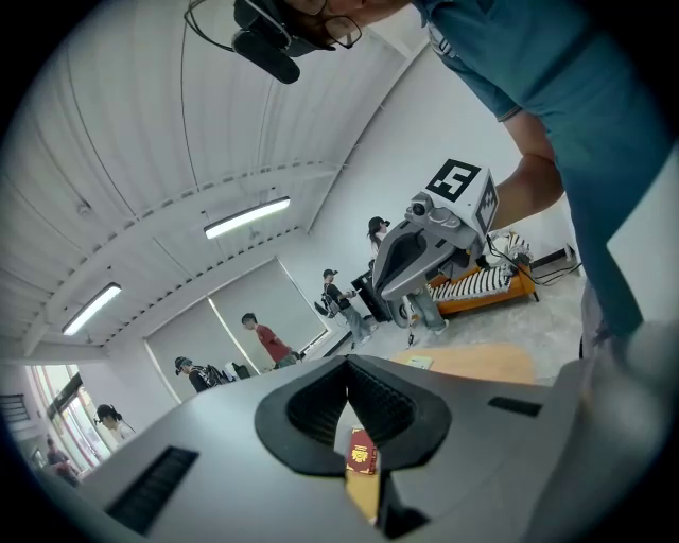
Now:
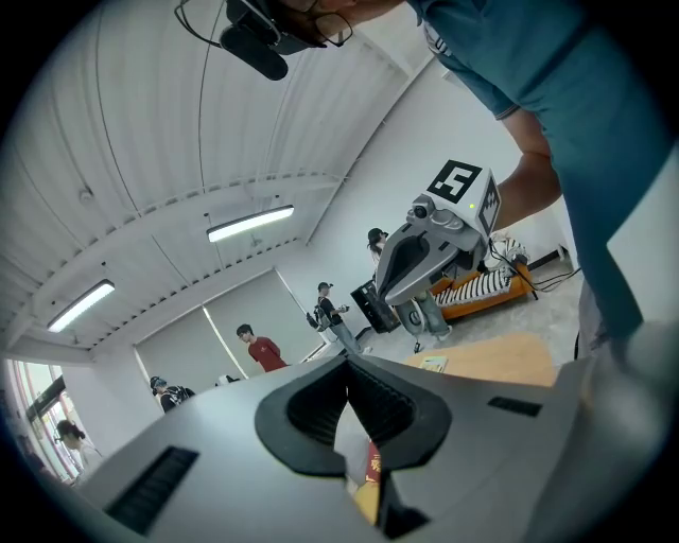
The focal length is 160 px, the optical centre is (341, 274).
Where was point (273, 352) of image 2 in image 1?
[274, 340]
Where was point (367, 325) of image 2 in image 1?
[369, 313]
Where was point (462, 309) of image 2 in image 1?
[458, 304]
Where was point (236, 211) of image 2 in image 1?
[232, 205]
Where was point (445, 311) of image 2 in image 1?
[441, 306]
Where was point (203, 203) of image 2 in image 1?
[198, 201]
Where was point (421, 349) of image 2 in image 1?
[415, 342]
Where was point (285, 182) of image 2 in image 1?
[281, 174]
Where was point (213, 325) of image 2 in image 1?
[219, 314]
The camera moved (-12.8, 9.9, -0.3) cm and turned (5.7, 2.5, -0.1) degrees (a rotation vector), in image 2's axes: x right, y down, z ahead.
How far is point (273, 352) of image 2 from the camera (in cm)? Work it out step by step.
Same point in image 1: (274, 340)
Lens distortion: too large to triangulate
Estimated depth ≈ 216.7 cm
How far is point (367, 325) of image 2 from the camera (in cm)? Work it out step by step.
Same point in image 1: (369, 313)
Lens distortion: small
Without the rotation = (369, 313) rotated by (-5.7, -2.5, 0.1) degrees = (362, 330)
Shift in x = 362 - 367 = -5 px, too small to triangulate
Estimated depth ≈ 368.6 cm
